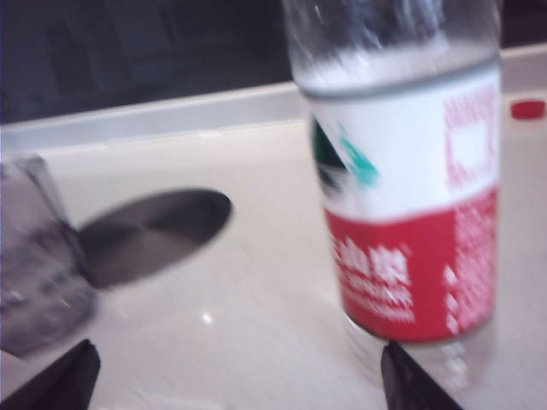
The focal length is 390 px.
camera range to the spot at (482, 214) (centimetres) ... 12.6
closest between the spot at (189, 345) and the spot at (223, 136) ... spot at (189, 345)
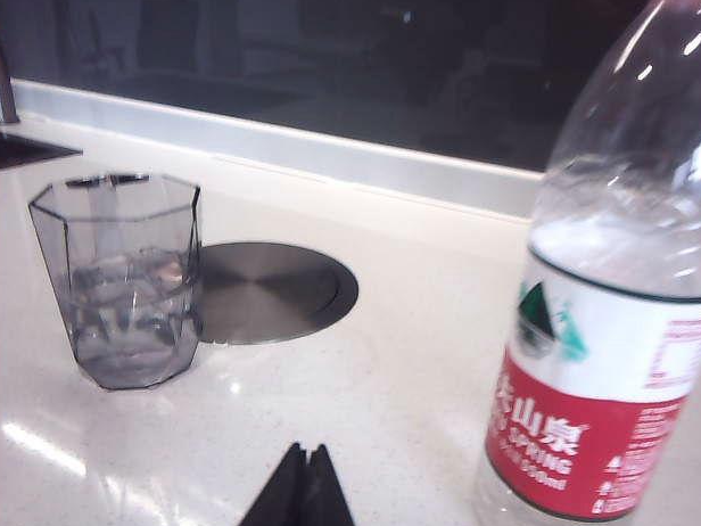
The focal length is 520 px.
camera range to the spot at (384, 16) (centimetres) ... 59.9
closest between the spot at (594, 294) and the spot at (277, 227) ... spot at (594, 294)
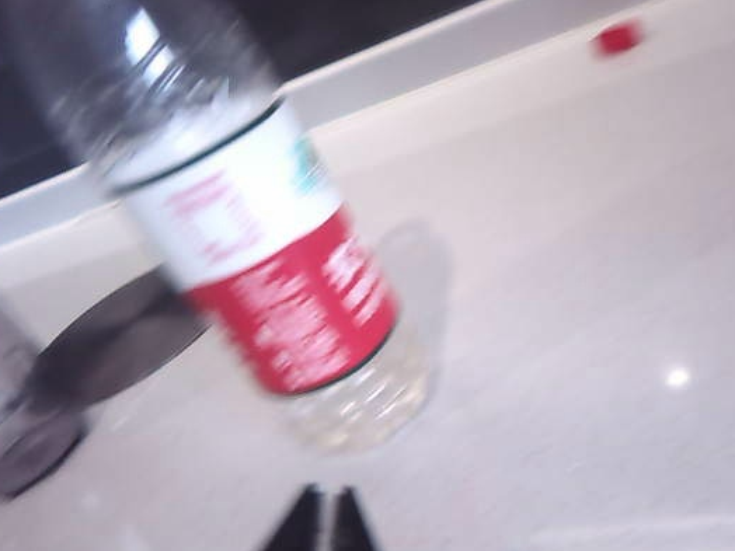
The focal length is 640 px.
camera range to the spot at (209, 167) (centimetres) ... 18.7
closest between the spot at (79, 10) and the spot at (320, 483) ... spot at (79, 10)
